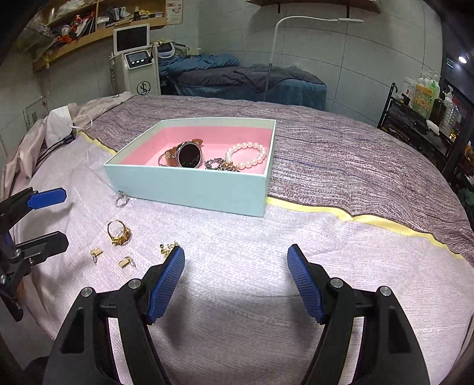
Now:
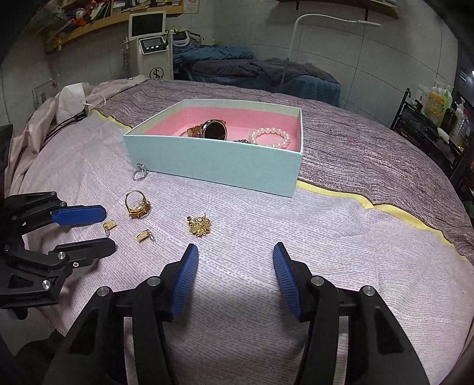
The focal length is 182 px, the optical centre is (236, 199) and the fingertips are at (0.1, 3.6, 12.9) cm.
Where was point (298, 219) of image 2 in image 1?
[267, 240]
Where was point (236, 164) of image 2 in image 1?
[205, 190]
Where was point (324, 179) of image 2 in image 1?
[299, 194]
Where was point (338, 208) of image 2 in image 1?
[310, 226]
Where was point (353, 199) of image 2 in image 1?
[328, 213]
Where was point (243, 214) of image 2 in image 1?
[213, 238]
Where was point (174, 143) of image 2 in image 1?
[148, 172]
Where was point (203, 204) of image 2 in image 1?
[177, 230]
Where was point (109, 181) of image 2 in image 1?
[95, 208]
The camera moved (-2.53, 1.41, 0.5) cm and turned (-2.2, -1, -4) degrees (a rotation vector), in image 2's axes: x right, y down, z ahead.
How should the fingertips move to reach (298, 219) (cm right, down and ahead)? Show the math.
In image 1: (267, 240)
Lens distortion: small
Without the rotation = (267, 240) rotated by (2.2, 1, 4) degrees = (267, 235)
Shift in x = 267 - 298 = -31 px
Pixels from centre = 267 - 236 = 31 px
Depth = (focal length * move right - pixels from centre * move ahead) / shift = (182 * (-2.53) - 31 * 0.5) / (-31) = (-460.46 - 15.5) / (-31) = -475.96 / (-31) = 15.4 cm
Right of the camera ~ 5.4 cm
Down from the camera ~ 1.7 cm
From the fingertips = (right, down, depth) - fingertips = (5.4, 1.7, 15.4) - (0.1, 3.6, 12.9) = (5.3, -1.9, 2.5) cm
Would the fingertips close on that exact spot? no
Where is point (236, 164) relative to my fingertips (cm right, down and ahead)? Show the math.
In image 1: (205, 190)
Lens distortion: small
Without the rotation = (205, 190) rotated by (2.2, 1, 4) degrees = (209, 181)
Shift in x = 209 - 236 = -27 px
Pixels from centre = 209 - 236 = -27 px
Depth = (focal length * move right - pixels from centre * move ahead) / shift = (182 * (-2.53) - (-27) * 0.5) / (-27) = (-460.46 - (-13.5)) / (-27) = -446.96 / (-27) = 16.6 cm
Right of the camera = (x - centre x) * depth / focal length = (236 - 236) * 16.6 / 182 = 0.0 cm
Down from the camera = (y - centre y) * depth / focal length = (164 - 199) * 16.6 / 182 = -3.2 cm
From the fingertips = (right, down, depth) - fingertips = (0.0, -3.2, 16.6) - (0.1, 3.6, 12.9) = (-0.1, -6.8, 3.7) cm
Would the fingertips close on that exact spot? no
